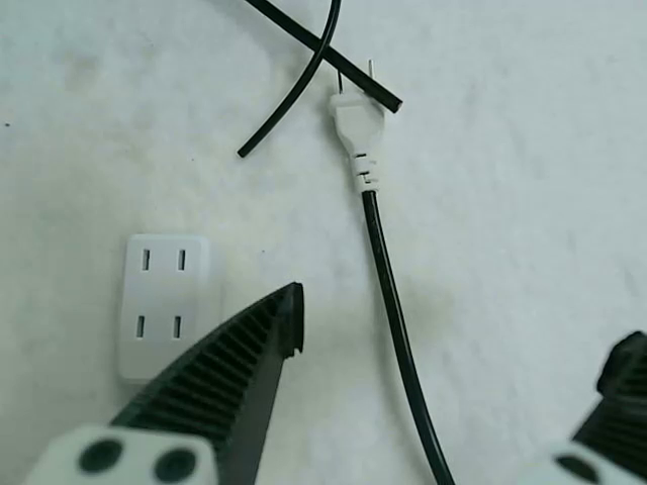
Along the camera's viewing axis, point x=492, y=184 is 6.9 inches out.
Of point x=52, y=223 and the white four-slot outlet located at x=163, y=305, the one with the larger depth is point x=52, y=223.
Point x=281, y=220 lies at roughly 6.9 inches from the camera.
